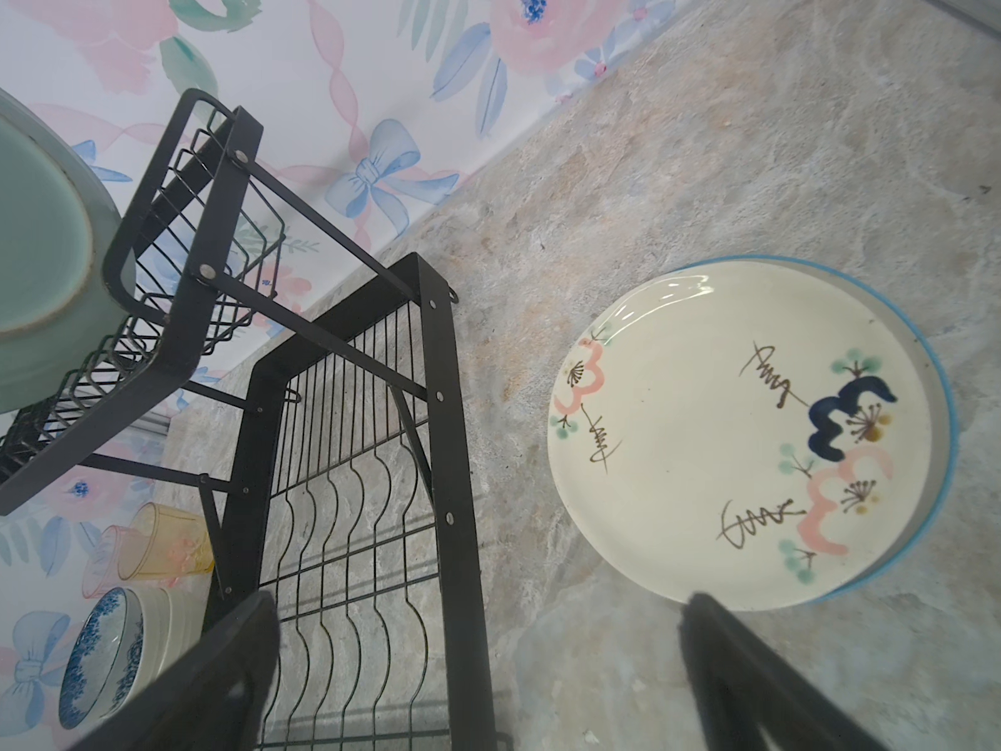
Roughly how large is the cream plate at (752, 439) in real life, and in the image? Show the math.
True span ≈ 19.7 cm
Edges: (707, 263), (792, 604)
Apparent span = sqrt((792 - 707)^2 + (604 - 263)^2) = 351 px
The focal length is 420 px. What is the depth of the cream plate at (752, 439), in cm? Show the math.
Depth = focal length * true span / apparent span = 420 * 19.7 / 351 = 23.6 cm
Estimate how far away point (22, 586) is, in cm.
63.0
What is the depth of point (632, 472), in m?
0.283
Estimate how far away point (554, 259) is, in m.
0.407
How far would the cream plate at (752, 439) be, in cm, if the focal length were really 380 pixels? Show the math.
Depth = focal length * true span / apparent span = 380 * 19.7 / 351 = 21.3 cm
